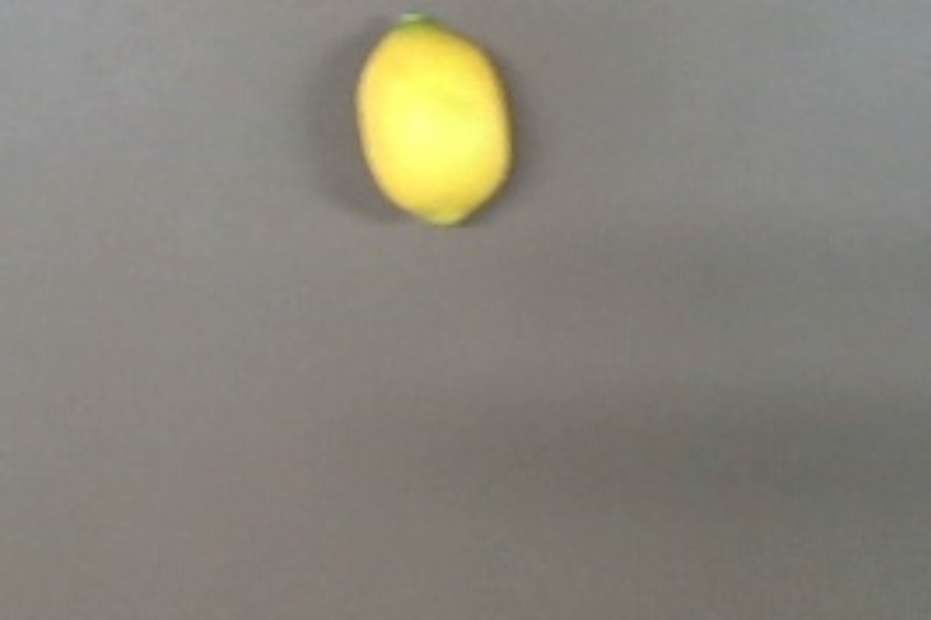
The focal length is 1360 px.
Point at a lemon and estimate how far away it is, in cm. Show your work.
Position in the image: (432, 103)
Edges: (434, 22), (434, 222)
Apparent size = 222 - 22 = 200 px
Real size ≈ 8.6 cm
Distance from the camera = focal length · real size / apparent size = 1360 · 8.6 / 200 = 58.5 cm
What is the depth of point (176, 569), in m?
0.651
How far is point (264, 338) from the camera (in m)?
0.640
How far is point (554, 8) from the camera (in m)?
0.624
